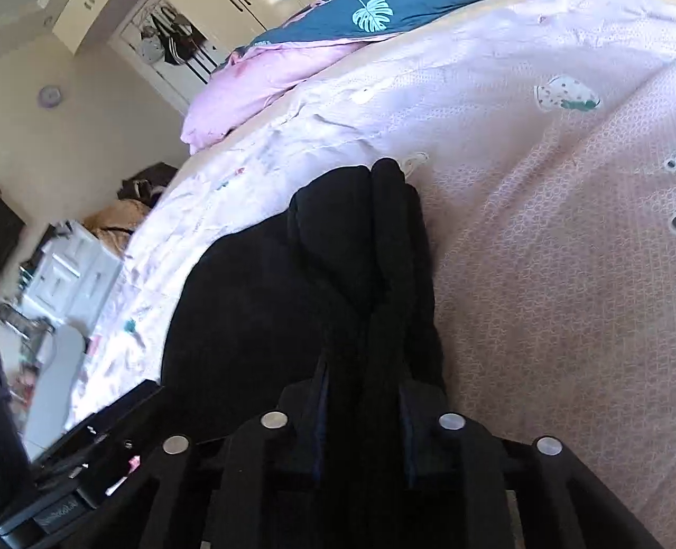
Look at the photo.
the surface at (360, 102) camera depth (inches):
15
the surface at (599, 446) camera depth (inches):
3
line length the surface at (137, 355) to the surface at (360, 102) (inches):
18
the surface at (137, 355) depth (inches):
15
the surface at (333, 80) distance from lens (inches):
19
depth to the surface at (245, 298) (inches):
7
the surface at (511, 121) depth estimate (inches):
8
